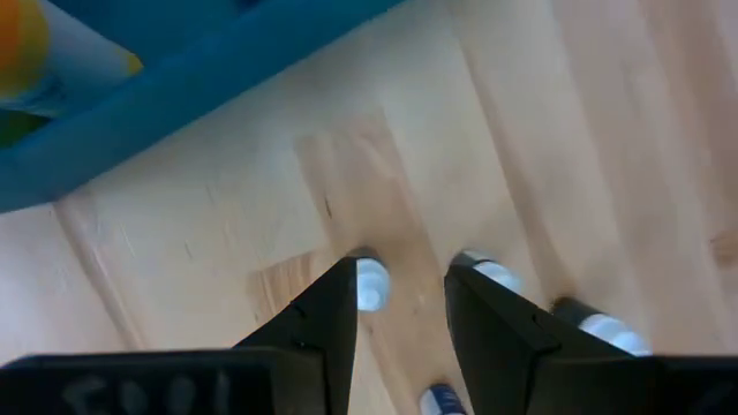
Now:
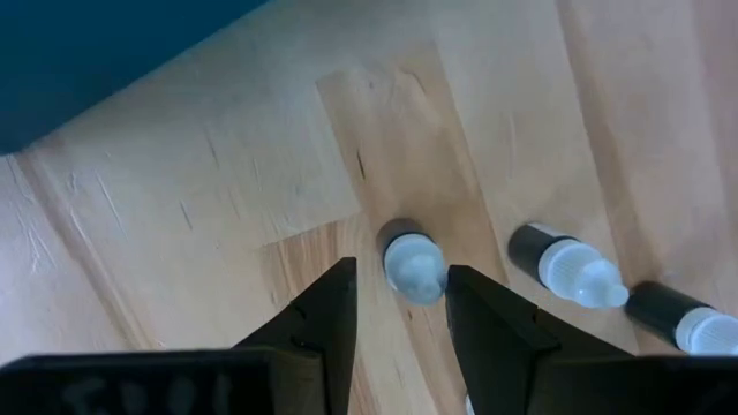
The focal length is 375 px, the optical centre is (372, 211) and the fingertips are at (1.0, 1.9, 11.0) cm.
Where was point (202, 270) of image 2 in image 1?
[198, 294]
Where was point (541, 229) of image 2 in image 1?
[473, 256]
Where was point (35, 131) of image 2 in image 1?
[70, 185]
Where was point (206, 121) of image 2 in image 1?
[207, 174]
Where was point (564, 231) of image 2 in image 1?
[493, 256]
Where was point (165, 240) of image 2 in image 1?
[169, 270]
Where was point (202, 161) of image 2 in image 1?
[202, 206]
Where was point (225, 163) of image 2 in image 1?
[220, 207]
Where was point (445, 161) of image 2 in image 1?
[396, 203]
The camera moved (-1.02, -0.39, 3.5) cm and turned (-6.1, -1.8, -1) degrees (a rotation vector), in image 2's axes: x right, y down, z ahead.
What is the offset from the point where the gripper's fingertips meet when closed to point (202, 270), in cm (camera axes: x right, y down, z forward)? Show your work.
In image 1: (198, 294)
Lens distortion: small
With the camera's turn undone = (198, 294) rotated by (6.1, 1.8, 1) degrees = (214, 249)
Parallax in y = 249 − 270 = -21 px
Pixels from centre = 249 − 211 = 38 px
Depth = (focal length × move down − pixels from centre × move ahead) ÷ parallax = (375 × (-0.39) − 38 × 3.5) ÷ (-21) = (-146.25 − 133) ÷ (-21) = -279.25 ÷ (-21) = 13.3 cm
Right of the camera = (x − centre x) × depth ÷ focal length = (202 − 372) × 13.3 ÷ 375 = -6.0 cm
Down from the camera = (y − centre y) × depth ÷ focal length = (270 − 211) × 13.3 ÷ 375 = 2.1 cm
Offset = (right, down, depth) − fingertips = (-6.0, 2.1, 13.3) − (1.0, 1.9, 11.0) = (-7.0, 0.2, 2.3) cm
Would closing now pinch that exact spot? no
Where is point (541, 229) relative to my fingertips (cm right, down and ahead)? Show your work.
In image 1: (473, 256)
Lens distortion: small
With the camera's turn undone = (473, 256) rotated by (6.1, 1.8, 1) degrees = (485, 218)
Parallax in x = 485 − 541 = -56 px
Pixels from centre = 485 − 372 = 113 px
Depth = (focal length × move right − pixels from centre × move ahead) ÷ parallax = (375 × (-1.02) − 113 × 3.5) ÷ (-56) = (-382.5 − 395.5) ÷ (-56) = -778 ÷ (-56) = 13.9 cm
Right of the camera = (x − centre x) × depth ÷ focal length = (541 − 372) × 13.9 ÷ 375 = 6.3 cm
Down from the camera = (y − centre y) × depth ÷ focal length = (229 − 211) × 13.9 ÷ 375 = 0.7 cm
Offset = (right, down, depth) − fingertips = (6.3, 0.7, 13.9) − (1.0, 1.9, 11.0) = (5.3, -1.2, 2.9) cm
Would closing now pinch that exact spot? no
